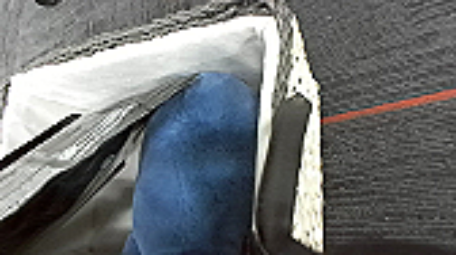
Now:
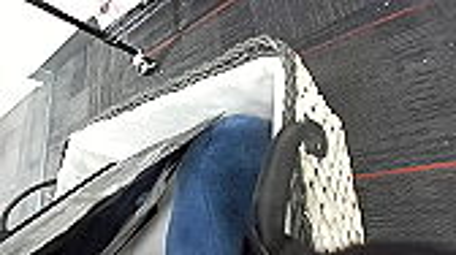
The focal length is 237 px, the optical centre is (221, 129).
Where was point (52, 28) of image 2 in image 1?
out of view
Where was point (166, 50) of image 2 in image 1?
out of view
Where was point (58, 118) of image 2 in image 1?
out of view
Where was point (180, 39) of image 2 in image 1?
out of view
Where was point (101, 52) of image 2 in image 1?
out of view
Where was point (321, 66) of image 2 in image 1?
out of view
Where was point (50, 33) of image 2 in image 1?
out of view
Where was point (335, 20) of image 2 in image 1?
out of view
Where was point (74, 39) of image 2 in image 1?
out of view
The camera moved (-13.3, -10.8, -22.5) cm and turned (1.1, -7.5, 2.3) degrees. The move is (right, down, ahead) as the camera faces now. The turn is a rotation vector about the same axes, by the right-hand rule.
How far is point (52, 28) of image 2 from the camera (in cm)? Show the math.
In image 1: out of view, so can't triangulate
Depth ≈ 124.4 cm
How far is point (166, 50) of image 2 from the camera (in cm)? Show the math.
In image 1: out of view, so can't triangulate
Depth ≈ 95.1 cm
